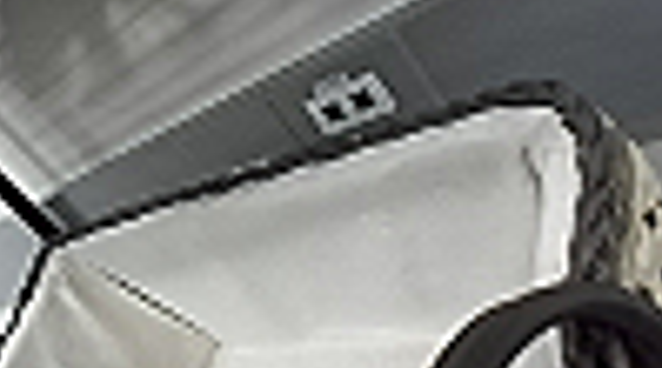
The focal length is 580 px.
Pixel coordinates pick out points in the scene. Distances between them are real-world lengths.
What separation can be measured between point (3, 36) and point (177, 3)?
9.73 inches

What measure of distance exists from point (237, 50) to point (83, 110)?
9.31 inches

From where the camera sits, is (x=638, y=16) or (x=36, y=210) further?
(x=36, y=210)

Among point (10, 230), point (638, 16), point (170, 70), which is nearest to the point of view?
point (638, 16)

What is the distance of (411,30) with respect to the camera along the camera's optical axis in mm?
367

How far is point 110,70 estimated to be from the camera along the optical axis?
571mm

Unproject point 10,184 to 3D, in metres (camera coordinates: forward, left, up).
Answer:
(0.684, 0.386, 0.000)

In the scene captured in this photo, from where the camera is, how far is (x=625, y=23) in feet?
1.030

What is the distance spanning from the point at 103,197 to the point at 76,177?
7.2 centimetres

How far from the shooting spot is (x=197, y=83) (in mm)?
538

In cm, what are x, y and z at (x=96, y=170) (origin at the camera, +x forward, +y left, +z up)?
(64.9, 26.5, 1.5)

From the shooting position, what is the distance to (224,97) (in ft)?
1.760

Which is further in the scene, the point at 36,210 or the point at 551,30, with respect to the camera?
the point at 36,210

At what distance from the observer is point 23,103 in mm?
662

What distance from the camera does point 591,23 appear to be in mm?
321

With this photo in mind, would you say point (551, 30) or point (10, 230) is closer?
point (551, 30)

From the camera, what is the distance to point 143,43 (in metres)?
0.530

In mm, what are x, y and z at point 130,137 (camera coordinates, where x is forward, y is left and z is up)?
(624, 218, 51)

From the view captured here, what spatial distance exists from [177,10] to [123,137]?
194 mm

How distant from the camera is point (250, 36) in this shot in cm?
47.9

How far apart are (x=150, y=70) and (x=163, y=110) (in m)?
0.046

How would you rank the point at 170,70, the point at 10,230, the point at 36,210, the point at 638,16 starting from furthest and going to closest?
the point at 10,230 > the point at 36,210 > the point at 170,70 > the point at 638,16

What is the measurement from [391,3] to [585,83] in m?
0.141
